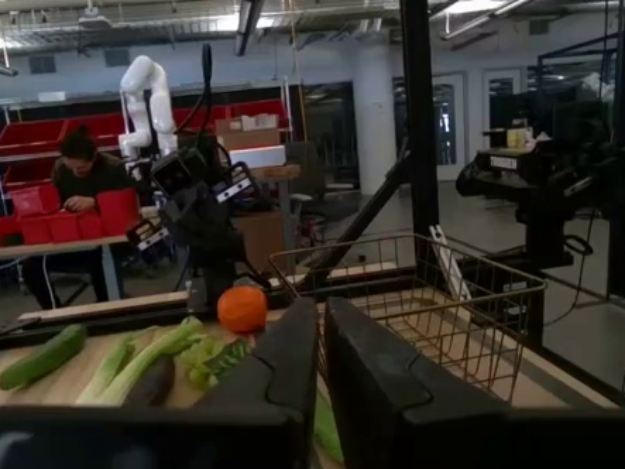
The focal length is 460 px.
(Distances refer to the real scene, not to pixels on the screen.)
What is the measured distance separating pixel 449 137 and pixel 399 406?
571.2 cm

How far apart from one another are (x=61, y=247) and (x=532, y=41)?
5719 mm

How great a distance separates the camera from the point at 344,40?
549.4 centimetres

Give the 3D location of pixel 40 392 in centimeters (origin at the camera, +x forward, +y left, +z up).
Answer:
(54.7, 34.2, -19.8)

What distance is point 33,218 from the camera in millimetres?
2052

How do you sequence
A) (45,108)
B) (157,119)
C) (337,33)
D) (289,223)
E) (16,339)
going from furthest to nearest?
(337,33) > (45,108) > (289,223) > (157,119) > (16,339)

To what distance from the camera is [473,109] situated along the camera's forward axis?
18.067ft

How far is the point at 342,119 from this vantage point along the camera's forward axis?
17.906 feet

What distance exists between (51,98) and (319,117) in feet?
9.630

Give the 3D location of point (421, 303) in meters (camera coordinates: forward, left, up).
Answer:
(0.749, -0.174, -0.111)

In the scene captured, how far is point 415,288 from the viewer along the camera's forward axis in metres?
0.820

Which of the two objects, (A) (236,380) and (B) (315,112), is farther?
(B) (315,112)

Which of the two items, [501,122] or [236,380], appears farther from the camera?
[501,122]

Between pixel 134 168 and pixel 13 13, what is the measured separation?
3564 mm

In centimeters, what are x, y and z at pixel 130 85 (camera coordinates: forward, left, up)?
(222.2, 90.4, 73.9)

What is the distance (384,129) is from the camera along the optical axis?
552.4cm

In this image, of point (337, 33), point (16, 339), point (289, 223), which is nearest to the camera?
point (16, 339)

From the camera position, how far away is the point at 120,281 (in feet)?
8.003

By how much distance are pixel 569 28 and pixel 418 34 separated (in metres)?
6.152

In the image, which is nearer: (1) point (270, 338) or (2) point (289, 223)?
(1) point (270, 338)

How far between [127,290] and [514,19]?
5.320m

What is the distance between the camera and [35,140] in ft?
13.086

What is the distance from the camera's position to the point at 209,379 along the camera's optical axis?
1.624 ft
